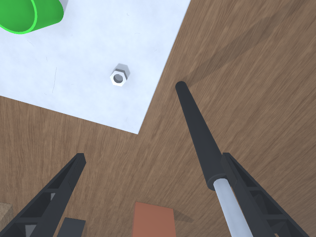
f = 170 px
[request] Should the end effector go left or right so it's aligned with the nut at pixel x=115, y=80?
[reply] left
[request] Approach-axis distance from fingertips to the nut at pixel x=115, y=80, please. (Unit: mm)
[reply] 285
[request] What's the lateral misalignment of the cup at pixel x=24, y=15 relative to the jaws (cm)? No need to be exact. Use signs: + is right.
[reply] -21
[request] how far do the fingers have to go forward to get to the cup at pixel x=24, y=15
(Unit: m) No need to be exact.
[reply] 0.25
